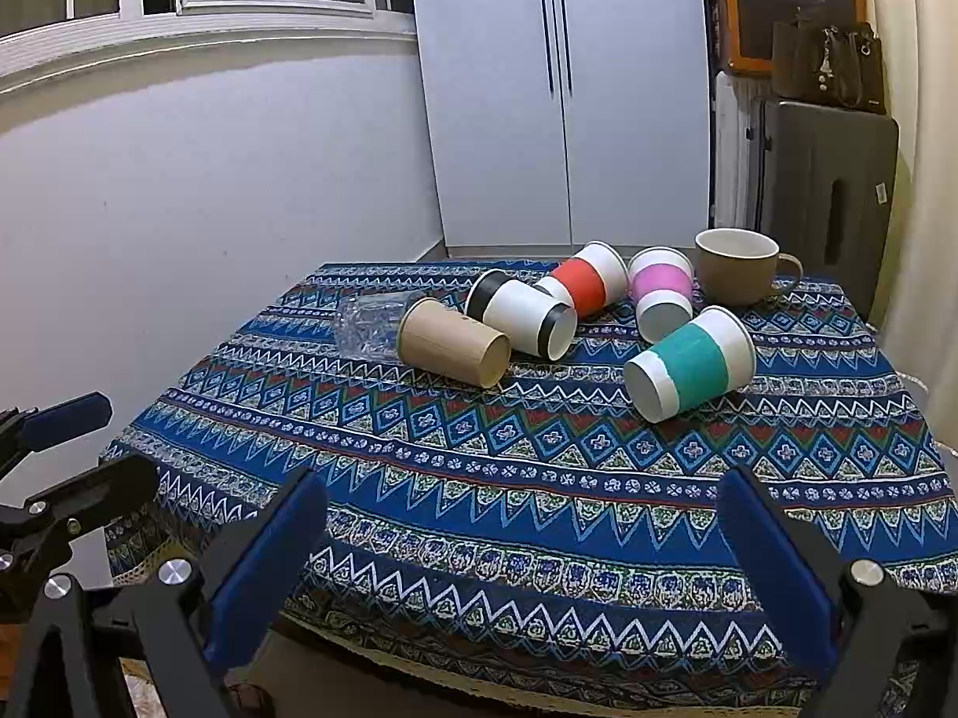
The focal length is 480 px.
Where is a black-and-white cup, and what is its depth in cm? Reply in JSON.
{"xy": [521, 312], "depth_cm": 43.6}
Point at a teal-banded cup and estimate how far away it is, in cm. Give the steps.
Pixel: (689, 363)
Opposite edges: (673, 331), (706, 403)
Size in the image = sqrt((706 - 673)**2 + (403 - 331)**2) = 79 px
Actual size ~ 6.0 cm
Depth = focal length * actual size / size in the image = 480 * 6.0 / 79 = 36.5 cm
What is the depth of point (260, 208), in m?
0.950
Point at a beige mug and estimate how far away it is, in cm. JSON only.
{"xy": [740, 266], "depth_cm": 46.7}
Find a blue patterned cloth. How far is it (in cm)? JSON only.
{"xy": [564, 486], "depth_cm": 31.9}
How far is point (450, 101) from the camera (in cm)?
155.0
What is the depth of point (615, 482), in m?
0.317
